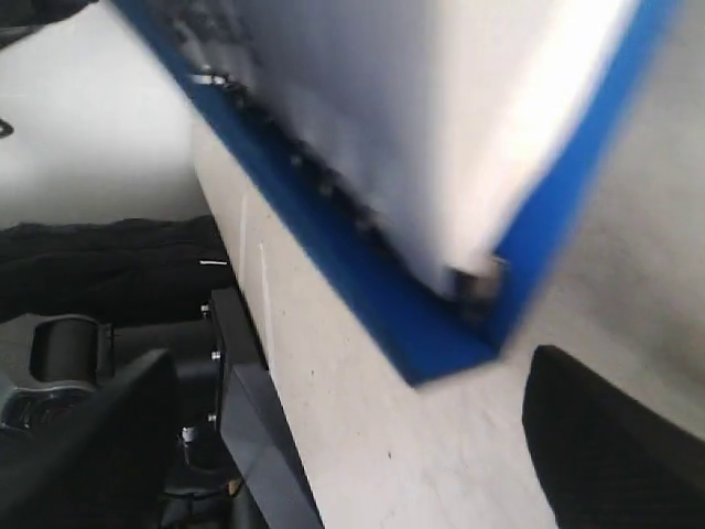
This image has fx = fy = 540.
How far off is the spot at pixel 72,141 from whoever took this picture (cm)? 81.4 cm.
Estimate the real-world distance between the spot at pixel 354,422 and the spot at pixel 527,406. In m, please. 0.175 m.
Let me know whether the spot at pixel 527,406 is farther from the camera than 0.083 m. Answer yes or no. Yes.
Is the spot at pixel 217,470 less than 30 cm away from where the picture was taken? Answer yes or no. No.
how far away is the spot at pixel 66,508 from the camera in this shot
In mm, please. 77 mm.
